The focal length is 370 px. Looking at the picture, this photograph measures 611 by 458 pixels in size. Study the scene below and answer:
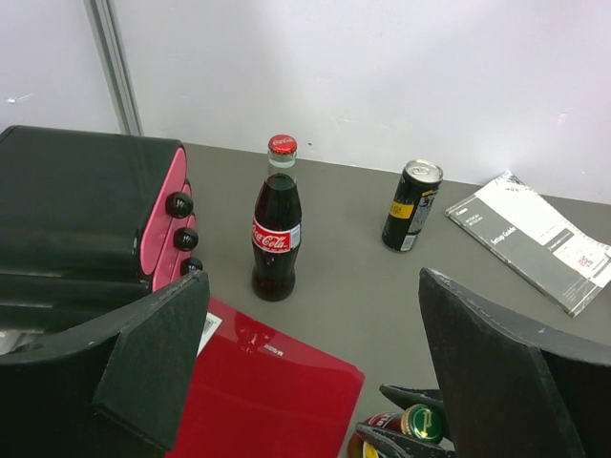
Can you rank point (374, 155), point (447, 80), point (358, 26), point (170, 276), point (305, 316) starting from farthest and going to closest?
1. point (374, 155)
2. point (447, 80)
3. point (358, 26)
4. point (305, 316)
5. point (170, 276)

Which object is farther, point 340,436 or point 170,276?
point 170,276

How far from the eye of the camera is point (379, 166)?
2.460 feet

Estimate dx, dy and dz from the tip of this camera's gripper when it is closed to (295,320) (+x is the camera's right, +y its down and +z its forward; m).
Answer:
(-0.021, 0.102, 0.353)

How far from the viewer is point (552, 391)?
64 mm

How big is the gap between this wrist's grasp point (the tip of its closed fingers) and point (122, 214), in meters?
0.276

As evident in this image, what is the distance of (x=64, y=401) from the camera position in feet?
0.213

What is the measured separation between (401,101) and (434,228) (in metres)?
0.230

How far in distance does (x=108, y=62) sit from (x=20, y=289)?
413 millimetres

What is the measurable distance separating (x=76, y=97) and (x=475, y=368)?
0.649 meters

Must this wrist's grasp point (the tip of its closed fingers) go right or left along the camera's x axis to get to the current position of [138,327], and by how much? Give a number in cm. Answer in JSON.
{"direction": "left", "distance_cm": 4.3}

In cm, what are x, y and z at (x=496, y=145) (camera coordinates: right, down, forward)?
(35.0, -15.8, 69.5)

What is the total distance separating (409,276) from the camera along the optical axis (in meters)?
0.575

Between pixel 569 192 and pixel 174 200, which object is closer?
pixel 174 200

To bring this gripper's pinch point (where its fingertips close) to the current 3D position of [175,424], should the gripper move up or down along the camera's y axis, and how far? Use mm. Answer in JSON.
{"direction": "down", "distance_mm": 41}

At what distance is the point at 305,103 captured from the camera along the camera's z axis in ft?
2.190

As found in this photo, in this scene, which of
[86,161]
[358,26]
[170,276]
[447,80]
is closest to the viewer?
[86,161]

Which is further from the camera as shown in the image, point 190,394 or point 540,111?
point 540,111

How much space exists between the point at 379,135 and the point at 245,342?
1.468ft

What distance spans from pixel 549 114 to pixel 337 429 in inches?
24.36

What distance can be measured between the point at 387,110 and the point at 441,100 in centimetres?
9.3

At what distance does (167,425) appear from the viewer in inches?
4.28

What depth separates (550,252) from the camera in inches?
24.95

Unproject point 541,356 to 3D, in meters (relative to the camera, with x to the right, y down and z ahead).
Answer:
(0.042, 0.023, 0.067)

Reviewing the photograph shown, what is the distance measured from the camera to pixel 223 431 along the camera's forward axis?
398mm

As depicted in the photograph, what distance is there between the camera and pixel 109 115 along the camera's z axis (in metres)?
0.648

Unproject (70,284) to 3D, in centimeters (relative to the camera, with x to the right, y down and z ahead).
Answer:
(-23.8, 5.5, 36.6)
